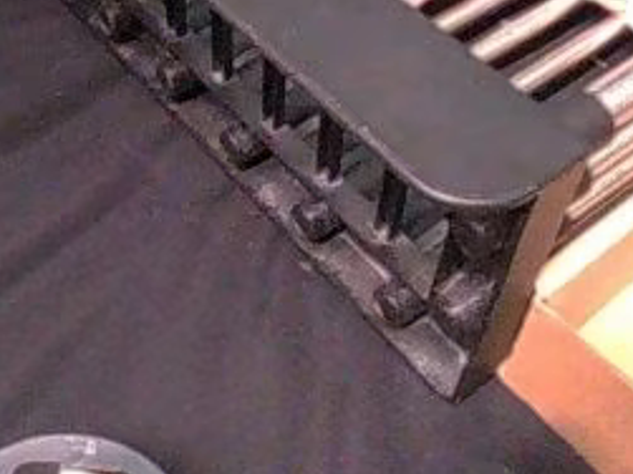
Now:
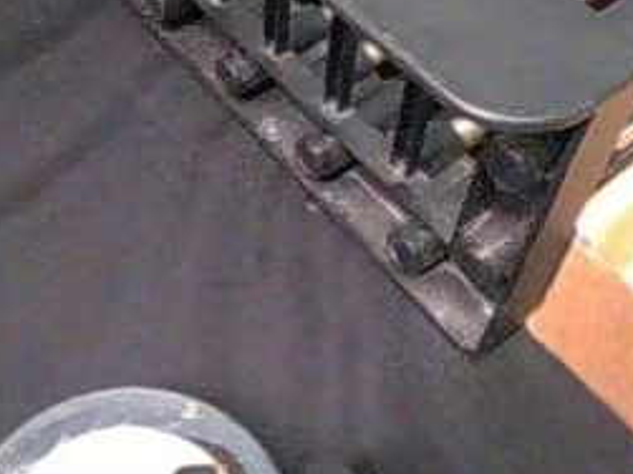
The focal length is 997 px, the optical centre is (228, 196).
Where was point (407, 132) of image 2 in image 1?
[389, 200]
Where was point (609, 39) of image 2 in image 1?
[551, 130]
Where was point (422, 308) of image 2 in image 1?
[404, 358]
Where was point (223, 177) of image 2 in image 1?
[225, 238]
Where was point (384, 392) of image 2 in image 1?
[369, 433]
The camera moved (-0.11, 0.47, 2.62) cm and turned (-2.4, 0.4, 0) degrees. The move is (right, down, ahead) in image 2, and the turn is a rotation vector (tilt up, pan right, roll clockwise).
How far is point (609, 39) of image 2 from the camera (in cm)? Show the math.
Match in image 1: (551, 130)
Lens distortion: small
Without the rotation = (551, 130) rotated by (2.4, -0.4, 0) degrees = (544, 88)
Shift in x = 544 - 609 = -65 px
Pixels from centre = 544 - 228 = 316 px
Depth = (focal length * move right - pixels from centre * move ahead) / shift = (997 * (-0.11) - 316 * 2.62) / (-65) = (-109.67 - 827.92) / (-65) = -937.59 / (-65) = 14.4 cm
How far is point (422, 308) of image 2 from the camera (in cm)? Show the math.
Match in image 1: (404, 358)
Lens distortion: small
Without the rotation = (404, 358) rotated by (2.4, -0.4, 0) degrees = (396, 315)
Shift in x = 396 - 422 = -26 px
Pixels from centre = 396 - 228 = 168 px
Depth = (focal length * move right - pixels from centre * move ahead) / shift = (997 * (-0.11) - 168 * 2.62) / (-26) = (-109.67 - 440.16) / (-26) = -549.83 / (-26) = 21.1 cm
